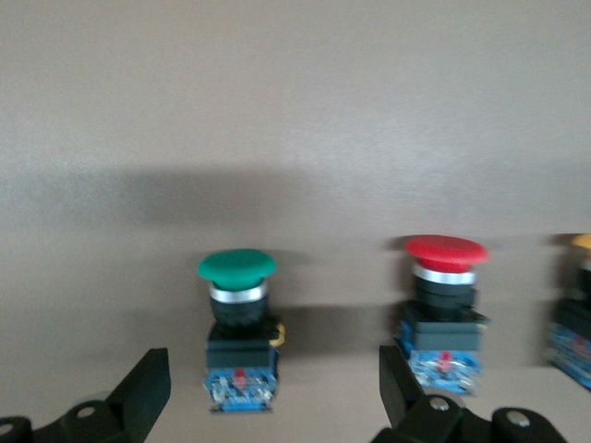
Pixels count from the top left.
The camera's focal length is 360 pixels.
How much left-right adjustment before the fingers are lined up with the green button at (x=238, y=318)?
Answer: left by 1.8 cm
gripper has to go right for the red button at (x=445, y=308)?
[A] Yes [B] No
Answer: A
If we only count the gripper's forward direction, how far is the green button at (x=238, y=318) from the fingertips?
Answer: 1.4 cm
